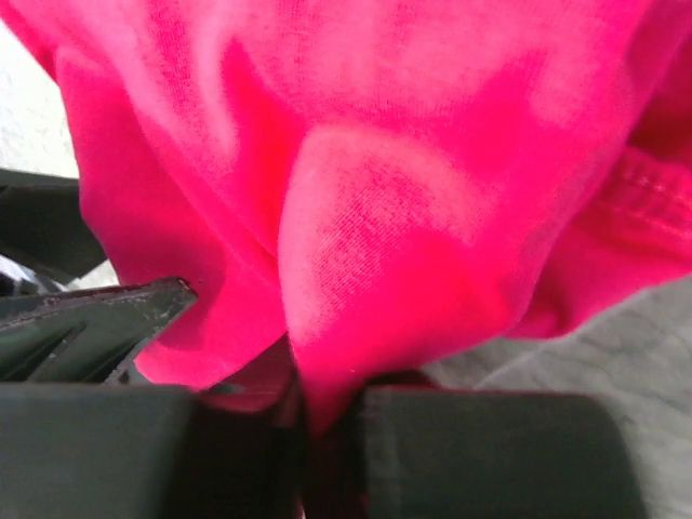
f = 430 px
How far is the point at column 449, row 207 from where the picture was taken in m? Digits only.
0.081
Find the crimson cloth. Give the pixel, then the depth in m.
column 378, row 239, 0.080 m
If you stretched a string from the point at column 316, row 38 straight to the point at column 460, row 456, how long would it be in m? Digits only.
0.093
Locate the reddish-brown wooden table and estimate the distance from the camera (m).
reddish-brown wooden table not found
